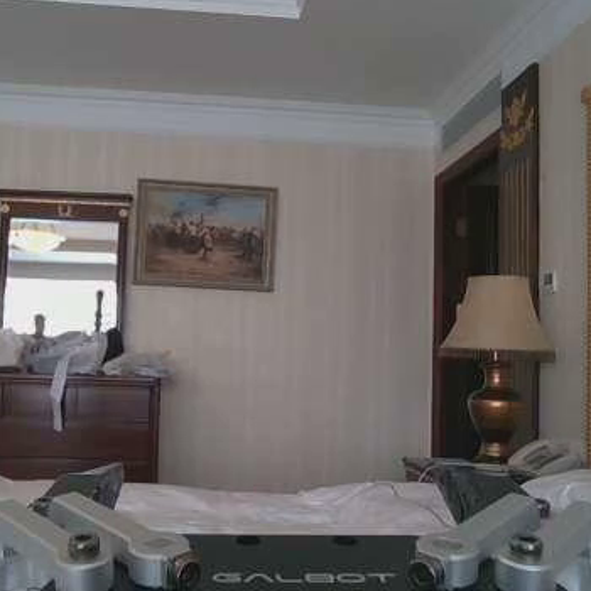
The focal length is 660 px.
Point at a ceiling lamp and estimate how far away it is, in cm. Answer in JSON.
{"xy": [32, 237], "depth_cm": 369.7}
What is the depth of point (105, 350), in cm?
342.4
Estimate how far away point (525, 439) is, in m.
2.678
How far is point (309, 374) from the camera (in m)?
3.853
